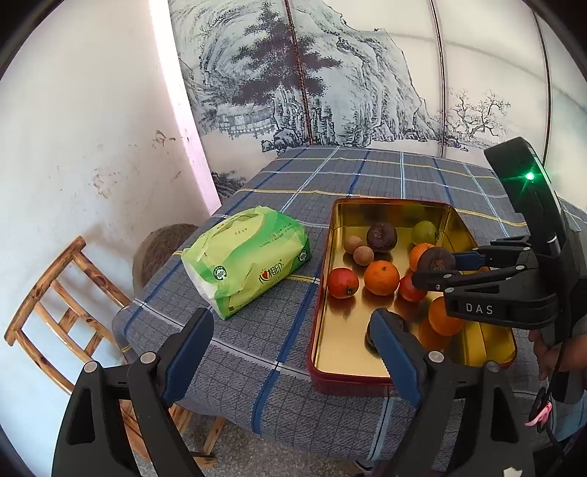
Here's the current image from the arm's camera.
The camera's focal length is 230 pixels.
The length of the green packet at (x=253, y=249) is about 13.7 cm.
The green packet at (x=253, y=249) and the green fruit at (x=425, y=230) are 21.1 cm apart.
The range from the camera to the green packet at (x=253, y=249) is 23.6 cm.
